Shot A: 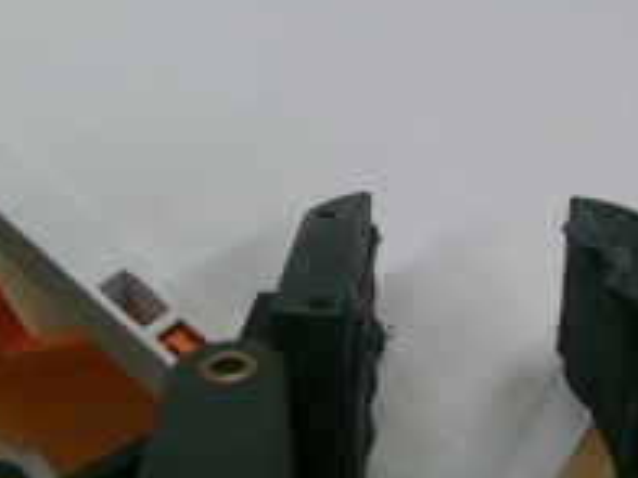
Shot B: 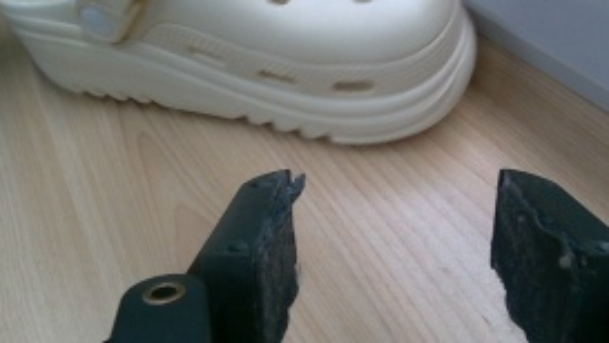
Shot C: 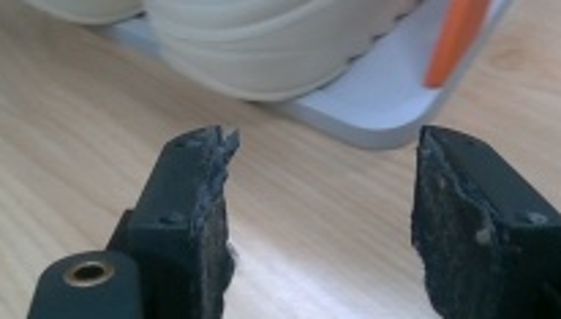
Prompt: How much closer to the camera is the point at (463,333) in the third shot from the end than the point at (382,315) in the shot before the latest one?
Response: 8.6 centimeters.

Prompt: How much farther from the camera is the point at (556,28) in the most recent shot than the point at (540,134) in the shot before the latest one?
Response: 4.1 centimeters.

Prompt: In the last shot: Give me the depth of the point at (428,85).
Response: About 22.9 centimeters.

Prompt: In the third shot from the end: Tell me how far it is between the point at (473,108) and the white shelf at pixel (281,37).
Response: About 4.5 centimeters.

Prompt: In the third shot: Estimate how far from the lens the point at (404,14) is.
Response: About 25.2 centimeters.

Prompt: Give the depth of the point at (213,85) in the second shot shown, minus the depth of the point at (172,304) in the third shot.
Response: 17.1 centimeters.

